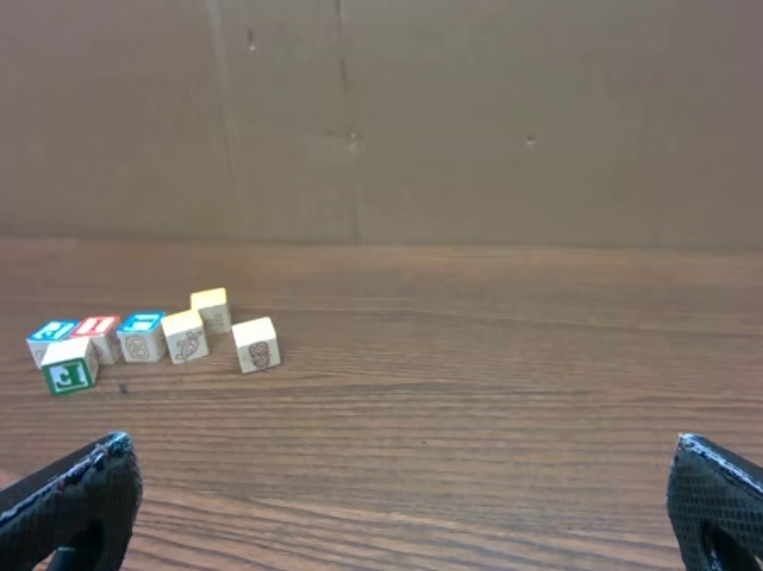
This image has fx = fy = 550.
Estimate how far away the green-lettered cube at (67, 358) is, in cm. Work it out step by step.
Real size ≈ 3.8 cm
Edges: (64, 342), (75, 389)
Apparent size = √((75 − 64)² + (389 − 342)²) = 48 px
Distance = focal length × real size / apparent size = 550 × 3.8 / 48 = 43.5 cm
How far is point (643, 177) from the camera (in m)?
0.57
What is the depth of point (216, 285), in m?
0.58
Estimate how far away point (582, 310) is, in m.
0.49
